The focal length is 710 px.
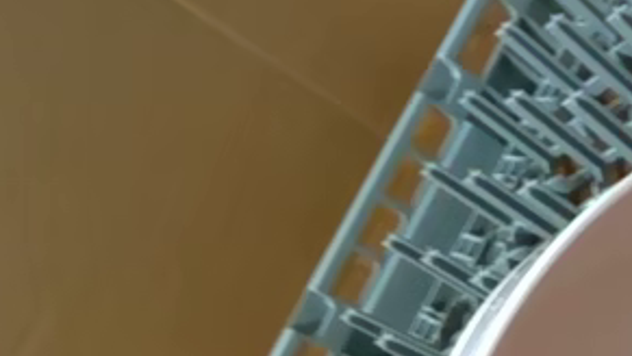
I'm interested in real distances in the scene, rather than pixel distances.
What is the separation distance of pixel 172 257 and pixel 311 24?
240 mm

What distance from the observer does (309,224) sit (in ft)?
2.198

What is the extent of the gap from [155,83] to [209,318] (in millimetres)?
209

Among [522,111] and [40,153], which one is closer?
[522,111]

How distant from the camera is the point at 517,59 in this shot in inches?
20.30

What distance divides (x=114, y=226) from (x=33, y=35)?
0.160m

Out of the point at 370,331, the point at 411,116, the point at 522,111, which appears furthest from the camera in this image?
the point at 411,116

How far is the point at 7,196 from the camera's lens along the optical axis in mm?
585

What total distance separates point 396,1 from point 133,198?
30.1 centimetres

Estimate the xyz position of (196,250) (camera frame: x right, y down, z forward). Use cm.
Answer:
(-10.2, 6.5, 63.7)

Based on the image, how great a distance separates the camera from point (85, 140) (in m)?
0.600

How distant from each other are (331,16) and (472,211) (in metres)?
0.245

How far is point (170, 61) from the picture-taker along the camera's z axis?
61.5cm

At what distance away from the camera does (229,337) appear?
0.654 metres

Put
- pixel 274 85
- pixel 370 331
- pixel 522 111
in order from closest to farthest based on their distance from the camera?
pixel 522 111 → pixel 370 331 → pixel 274 85

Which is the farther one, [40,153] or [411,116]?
[40,153]

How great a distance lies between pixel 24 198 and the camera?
589 millimetres

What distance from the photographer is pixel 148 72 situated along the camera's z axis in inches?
24.01

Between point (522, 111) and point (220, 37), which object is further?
point (220, 37)

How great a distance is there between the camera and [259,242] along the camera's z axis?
25.80 inches

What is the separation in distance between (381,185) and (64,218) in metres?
0.270

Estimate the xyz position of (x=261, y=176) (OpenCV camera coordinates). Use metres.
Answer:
(-0.046, 0.000, 0.650)

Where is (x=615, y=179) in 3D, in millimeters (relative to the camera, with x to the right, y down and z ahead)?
(181, 0, 407)
